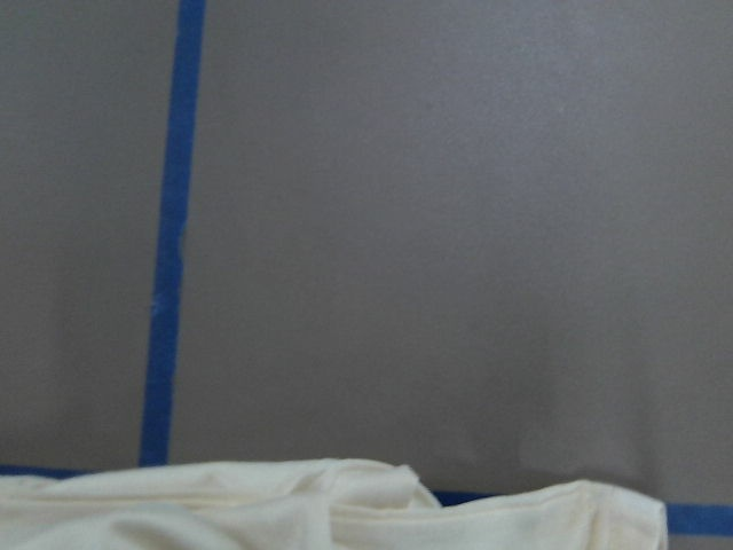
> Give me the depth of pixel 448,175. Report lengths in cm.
roughly 18.8 cm
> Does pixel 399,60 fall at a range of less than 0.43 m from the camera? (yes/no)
yes
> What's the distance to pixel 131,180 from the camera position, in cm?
roughly 19.0 cm
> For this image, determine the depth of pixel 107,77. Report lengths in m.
roughly 0.196 m
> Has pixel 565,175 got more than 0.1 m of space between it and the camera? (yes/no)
yes
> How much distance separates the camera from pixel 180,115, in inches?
roughly 7.6 in
